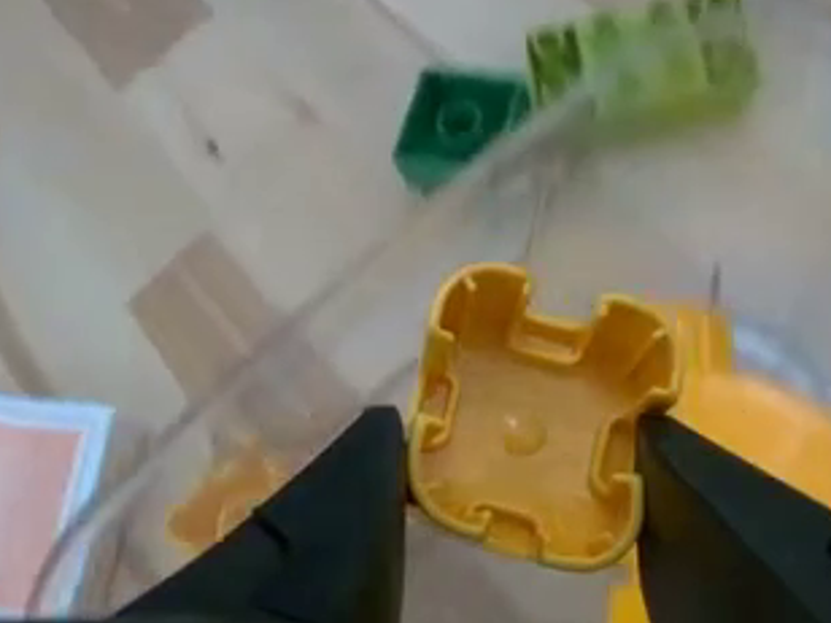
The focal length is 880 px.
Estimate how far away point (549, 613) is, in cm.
22.1
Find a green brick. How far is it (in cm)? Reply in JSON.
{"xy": [468, 103], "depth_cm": 25.5}
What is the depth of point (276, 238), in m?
0.283
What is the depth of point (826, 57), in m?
0.255
